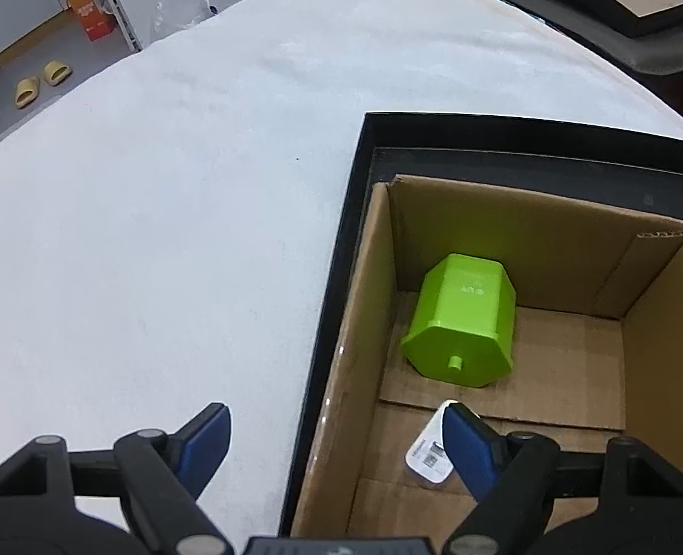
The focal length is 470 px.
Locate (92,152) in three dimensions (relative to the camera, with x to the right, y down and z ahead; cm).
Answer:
(-26.2, -13.5, 43.2)

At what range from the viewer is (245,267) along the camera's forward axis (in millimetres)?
318

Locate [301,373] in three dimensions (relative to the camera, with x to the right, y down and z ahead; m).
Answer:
(-0.024, 0.056, 0.269)

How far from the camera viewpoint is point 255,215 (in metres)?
0.341

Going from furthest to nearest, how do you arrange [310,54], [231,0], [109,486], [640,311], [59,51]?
[59,51], [231,0], [310,54], [640,311], [109,486]

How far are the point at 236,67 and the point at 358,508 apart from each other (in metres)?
0.442

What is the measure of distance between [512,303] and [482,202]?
0.061 meters

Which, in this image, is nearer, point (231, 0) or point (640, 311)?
point (640, 311)

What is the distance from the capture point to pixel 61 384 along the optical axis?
0.954 ft

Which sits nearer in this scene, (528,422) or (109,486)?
(109,486)

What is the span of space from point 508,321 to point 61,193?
1.393ft

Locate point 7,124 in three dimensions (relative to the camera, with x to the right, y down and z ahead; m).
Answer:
(-1.330, -0.635, 1.444)

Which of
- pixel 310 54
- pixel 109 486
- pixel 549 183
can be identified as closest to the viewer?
pixel 109 486

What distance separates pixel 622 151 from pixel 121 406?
1.314 feet

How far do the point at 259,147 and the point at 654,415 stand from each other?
34.7 cm

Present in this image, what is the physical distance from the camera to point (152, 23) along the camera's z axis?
1214 millimetres

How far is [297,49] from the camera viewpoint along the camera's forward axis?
459 millimetres

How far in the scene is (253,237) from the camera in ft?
1.084

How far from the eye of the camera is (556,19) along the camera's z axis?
48.0cm

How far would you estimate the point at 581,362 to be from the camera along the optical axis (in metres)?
0.233

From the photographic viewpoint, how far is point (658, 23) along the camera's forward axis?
0.425 m

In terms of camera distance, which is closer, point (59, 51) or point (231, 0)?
point (231, 0)

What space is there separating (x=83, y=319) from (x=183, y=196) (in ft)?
0.422
